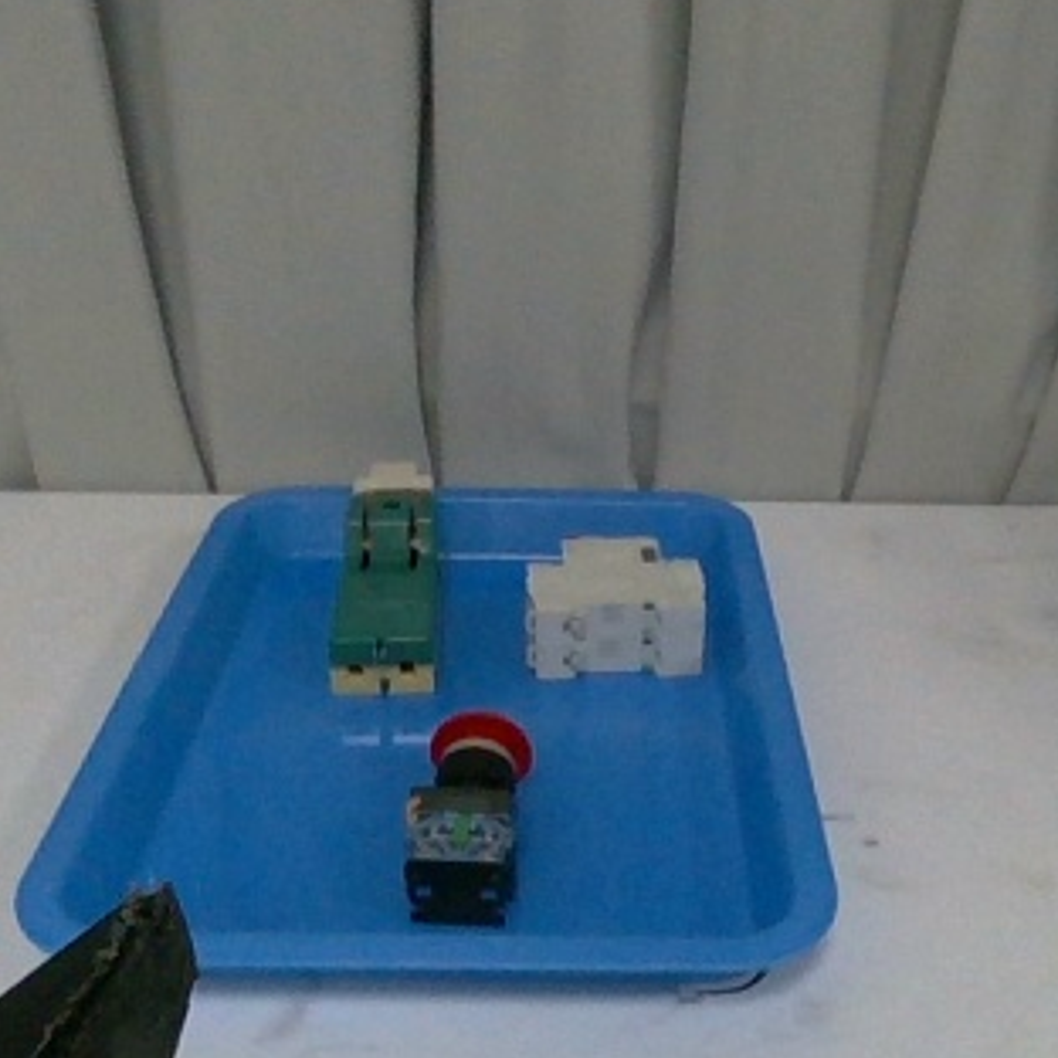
* **the green-and-cream terminal block seen at x=384, y=588 span across:** 0.044 m.
* **est. distance the button seen at x=466, y=825 to the green-and-cream terminal block seen at x=384, y=588:** 0.171 m.
* **the button seen at x=466, y=825 camera depth:** 0.466 m.
* **nearer item, the green-and-cream terminal block seen at x=384, y=588 vs the flat blue tray seen at x=225, y=812:** The flat blue tray.
* **width of the white rectangular block seen at x=618, y=615:** 0.077 m.
